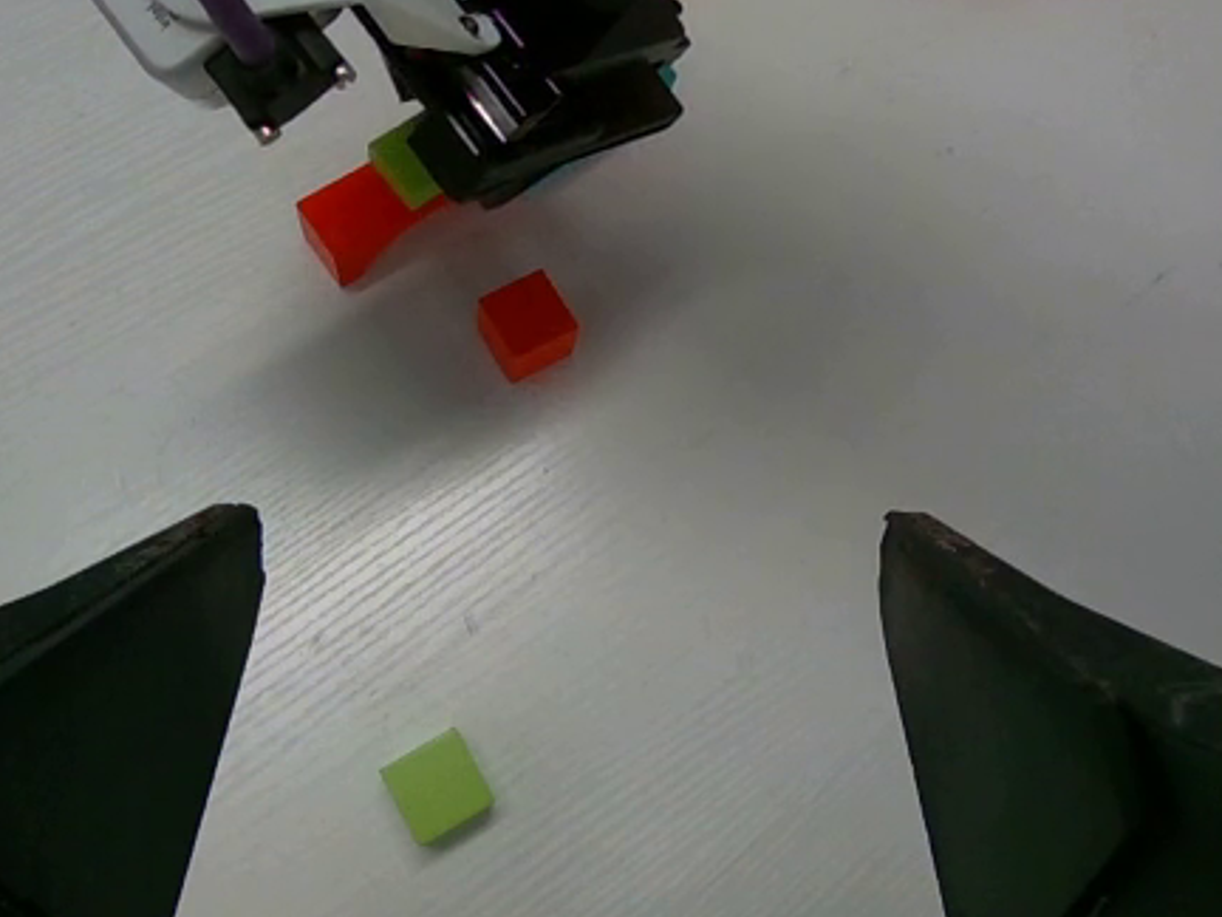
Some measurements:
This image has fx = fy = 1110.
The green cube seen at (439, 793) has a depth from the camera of 33.1cm.
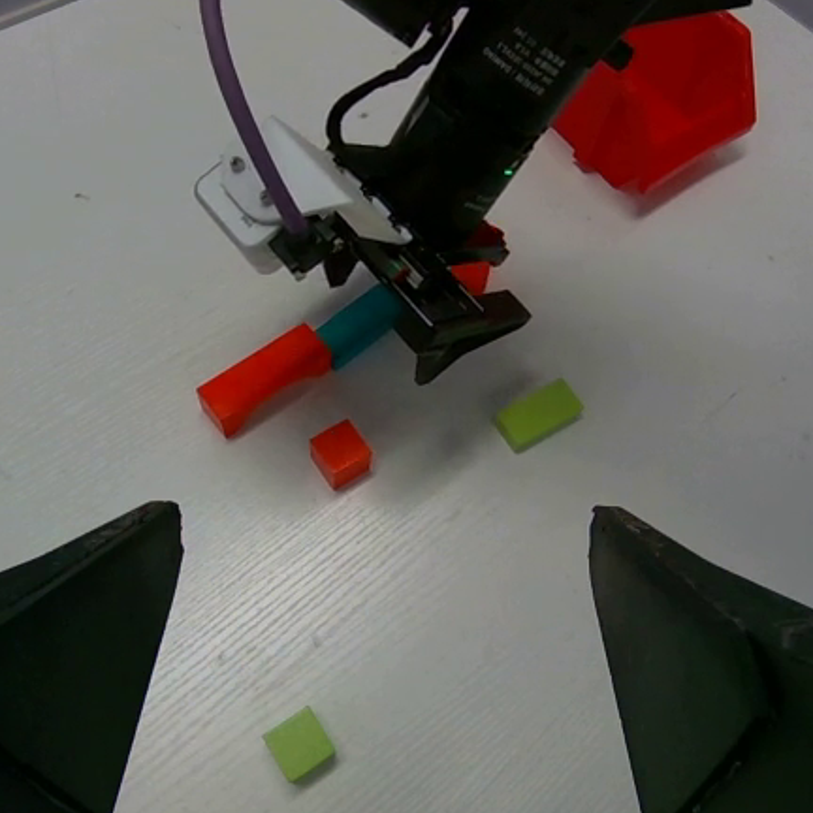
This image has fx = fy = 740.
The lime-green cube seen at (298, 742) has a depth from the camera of 35.2cm.
